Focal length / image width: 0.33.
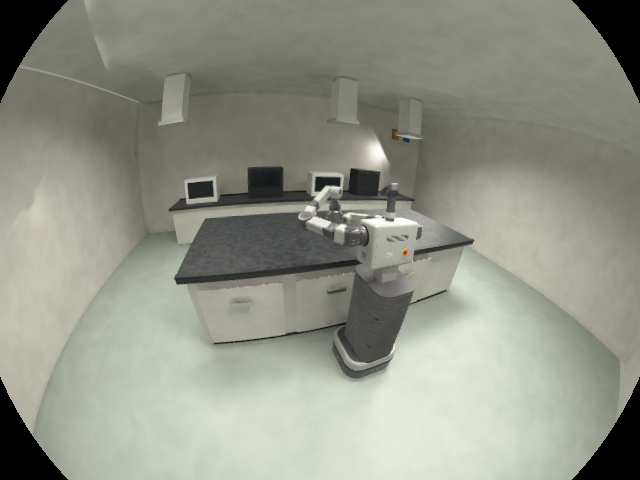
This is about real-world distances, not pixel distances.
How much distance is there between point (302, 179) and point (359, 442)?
15.899ft

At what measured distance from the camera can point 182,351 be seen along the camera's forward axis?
1.535m

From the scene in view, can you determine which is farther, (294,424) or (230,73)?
(230,73)

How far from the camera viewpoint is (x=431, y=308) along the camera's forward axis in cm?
236.1

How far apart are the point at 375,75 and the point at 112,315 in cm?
517.1

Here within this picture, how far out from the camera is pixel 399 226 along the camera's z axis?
3.860 ft

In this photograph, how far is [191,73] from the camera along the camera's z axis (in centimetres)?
211.7

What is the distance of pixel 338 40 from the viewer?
5.287 ft

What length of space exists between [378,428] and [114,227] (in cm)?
475.8

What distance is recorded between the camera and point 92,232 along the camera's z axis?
1.878m

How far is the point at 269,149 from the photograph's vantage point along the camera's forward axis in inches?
168.55

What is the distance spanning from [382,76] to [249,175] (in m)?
2.981

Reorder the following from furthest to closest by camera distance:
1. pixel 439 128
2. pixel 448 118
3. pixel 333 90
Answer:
pixel 439 128, pixel 448 118, pixel 333 90

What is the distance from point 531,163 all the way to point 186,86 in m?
6.333

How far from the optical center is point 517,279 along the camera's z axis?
2.892 m

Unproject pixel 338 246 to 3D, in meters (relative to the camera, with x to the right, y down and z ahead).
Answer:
(0.168, 0.059, 1.899)

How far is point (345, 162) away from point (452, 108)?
9.675ft

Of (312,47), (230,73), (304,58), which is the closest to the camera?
(312,47)

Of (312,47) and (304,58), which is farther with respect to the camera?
(304,58)

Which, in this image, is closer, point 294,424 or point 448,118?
point 294,424

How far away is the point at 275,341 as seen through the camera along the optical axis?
1.864m

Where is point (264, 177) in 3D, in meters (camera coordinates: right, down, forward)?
(-1.070, -1.206, 3.829)

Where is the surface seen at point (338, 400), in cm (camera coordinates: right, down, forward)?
(14.7, 127.2, 131.9)
